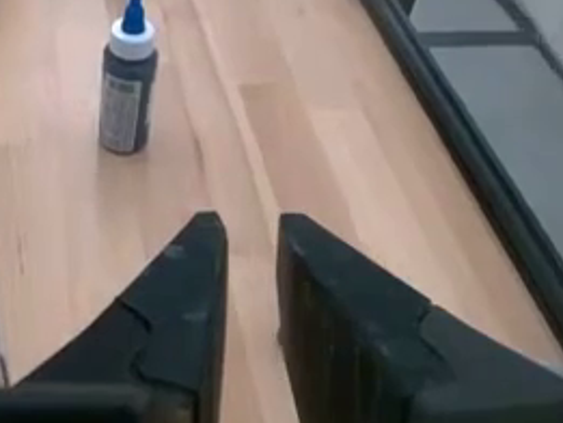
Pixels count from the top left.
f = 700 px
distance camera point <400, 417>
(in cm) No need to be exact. 7 cm.
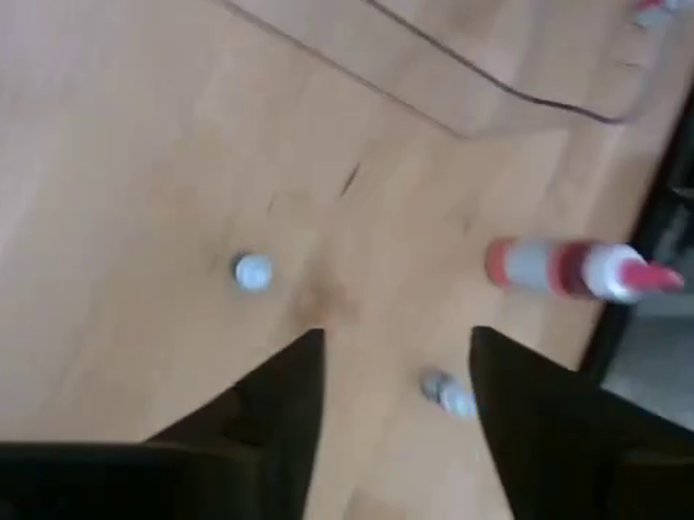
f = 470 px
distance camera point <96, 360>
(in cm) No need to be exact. 24 cm.
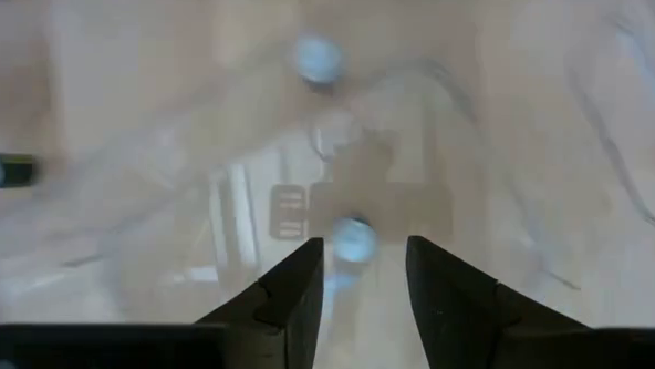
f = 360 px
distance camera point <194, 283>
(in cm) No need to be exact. 21 cm.
